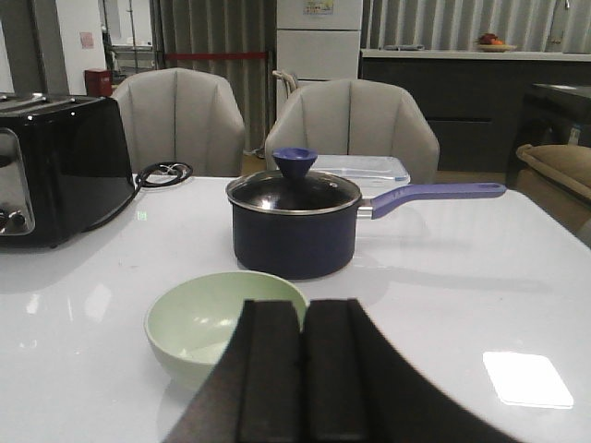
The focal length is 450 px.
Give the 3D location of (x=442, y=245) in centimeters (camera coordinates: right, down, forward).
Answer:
(21.4, 5.0, 64.9)

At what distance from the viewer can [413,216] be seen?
754 mm

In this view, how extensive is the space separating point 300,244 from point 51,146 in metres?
0.337

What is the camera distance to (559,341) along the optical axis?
446mm

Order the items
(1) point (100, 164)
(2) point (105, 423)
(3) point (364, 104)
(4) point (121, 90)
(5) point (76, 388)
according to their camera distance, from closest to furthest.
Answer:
(2) point (105, 423)
(5) point (76, 388)
(1) point (100, 164)
(3) point (364, 104)
(4) point (121, 90)

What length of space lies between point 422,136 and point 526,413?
38.03 inches

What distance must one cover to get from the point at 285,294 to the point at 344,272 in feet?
0.523

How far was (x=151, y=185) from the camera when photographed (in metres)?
0.860

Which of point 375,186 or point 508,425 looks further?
point 375,186

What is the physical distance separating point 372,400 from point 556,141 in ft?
6.486

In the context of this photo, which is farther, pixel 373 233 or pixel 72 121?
pixel 373 233

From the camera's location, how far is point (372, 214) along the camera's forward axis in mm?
587

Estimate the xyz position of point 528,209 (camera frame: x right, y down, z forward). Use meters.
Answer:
(0.407, -0.001, 0.790)

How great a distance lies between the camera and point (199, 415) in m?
0.074

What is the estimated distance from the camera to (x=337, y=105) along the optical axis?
4.417ft

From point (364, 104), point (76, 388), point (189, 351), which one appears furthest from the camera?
point (364, 104)

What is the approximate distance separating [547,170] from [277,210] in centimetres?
129.5

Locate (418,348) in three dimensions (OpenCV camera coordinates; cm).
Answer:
(11.9, 13.0, 43.3)

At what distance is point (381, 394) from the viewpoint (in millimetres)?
78

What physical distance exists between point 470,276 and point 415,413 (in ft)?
1.762

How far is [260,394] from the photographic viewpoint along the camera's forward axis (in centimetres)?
8.0

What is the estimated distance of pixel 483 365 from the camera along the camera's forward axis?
41.1 centimetres
